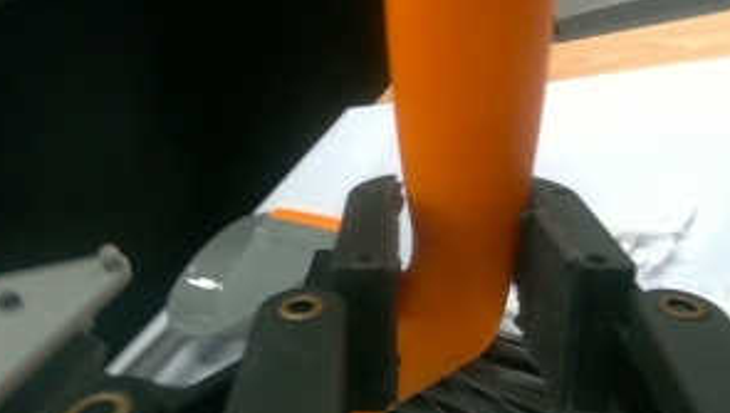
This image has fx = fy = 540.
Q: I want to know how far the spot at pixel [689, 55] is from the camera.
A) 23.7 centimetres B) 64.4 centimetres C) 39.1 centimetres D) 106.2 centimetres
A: C
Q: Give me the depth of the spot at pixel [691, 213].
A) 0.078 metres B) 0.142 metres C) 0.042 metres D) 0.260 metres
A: D
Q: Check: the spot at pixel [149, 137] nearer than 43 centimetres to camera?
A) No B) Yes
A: A
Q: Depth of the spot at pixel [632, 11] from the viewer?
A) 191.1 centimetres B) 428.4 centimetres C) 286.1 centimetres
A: A
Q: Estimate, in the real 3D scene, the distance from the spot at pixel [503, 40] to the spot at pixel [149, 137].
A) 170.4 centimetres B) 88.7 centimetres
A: B
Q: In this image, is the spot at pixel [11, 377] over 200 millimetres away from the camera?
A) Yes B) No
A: B
